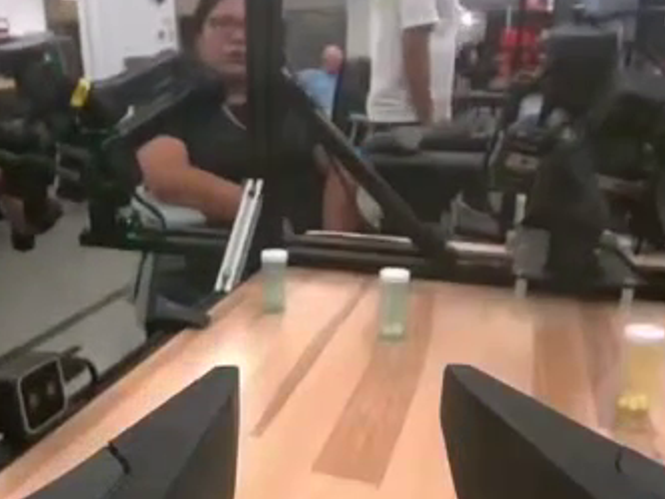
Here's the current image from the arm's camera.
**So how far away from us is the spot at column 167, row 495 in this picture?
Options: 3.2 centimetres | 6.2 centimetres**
6.2 centimetres

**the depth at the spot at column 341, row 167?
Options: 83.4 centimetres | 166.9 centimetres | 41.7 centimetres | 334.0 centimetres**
83.4 centimetres

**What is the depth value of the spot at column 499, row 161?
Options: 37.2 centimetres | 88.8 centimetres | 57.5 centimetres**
57.5 centimetres

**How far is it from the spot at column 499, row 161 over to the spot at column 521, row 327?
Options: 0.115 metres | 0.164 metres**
0.164 metres

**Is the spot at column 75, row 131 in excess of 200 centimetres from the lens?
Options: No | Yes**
No

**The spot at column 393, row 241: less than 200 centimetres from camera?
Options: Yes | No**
Yes

